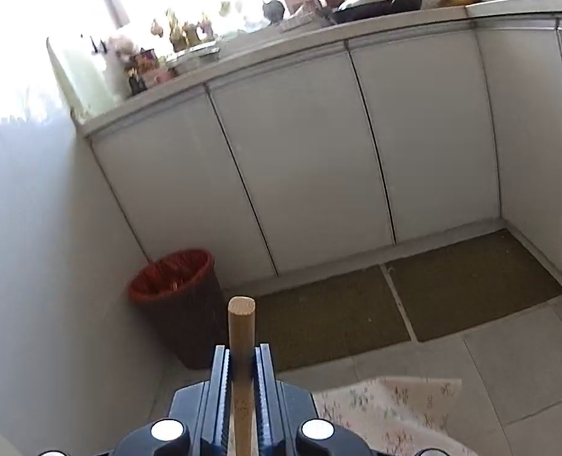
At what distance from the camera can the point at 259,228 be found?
3.788 ft

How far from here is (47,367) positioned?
619 mm

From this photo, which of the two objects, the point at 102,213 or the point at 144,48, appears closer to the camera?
the point at 102,213

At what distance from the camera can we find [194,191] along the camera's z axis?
1.099 metres

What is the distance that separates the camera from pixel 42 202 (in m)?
0.757

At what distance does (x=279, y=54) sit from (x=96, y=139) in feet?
1.935

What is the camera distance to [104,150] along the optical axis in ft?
3.384

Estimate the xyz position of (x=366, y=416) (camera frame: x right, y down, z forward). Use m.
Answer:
(0.126, 0.262, 0.470)

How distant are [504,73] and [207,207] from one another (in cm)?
95.9

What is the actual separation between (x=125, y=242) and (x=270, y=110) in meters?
0.592

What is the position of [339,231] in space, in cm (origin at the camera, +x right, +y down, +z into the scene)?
(18.4, 1.1, 116.6)

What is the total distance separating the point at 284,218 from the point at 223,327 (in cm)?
37.5

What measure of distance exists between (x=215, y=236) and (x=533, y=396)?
100.1cm

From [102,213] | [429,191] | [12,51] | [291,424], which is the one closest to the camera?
[291,424]

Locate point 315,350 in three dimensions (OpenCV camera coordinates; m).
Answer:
(0.099, 0.335, 0.994)

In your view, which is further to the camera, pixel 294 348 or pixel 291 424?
pixel 294 348

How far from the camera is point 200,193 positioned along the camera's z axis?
1101 mm

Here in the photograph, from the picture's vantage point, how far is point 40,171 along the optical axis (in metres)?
0.772

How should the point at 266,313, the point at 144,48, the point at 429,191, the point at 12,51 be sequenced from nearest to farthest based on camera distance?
1. the point at 12,51
2. the point at 429,191
3. the point at 266,313
4. the point at 144,48

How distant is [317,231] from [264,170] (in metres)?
0.254

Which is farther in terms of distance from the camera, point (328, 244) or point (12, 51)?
point (328, 244)

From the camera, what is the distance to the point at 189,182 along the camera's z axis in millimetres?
1084

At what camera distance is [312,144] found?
104.0cm
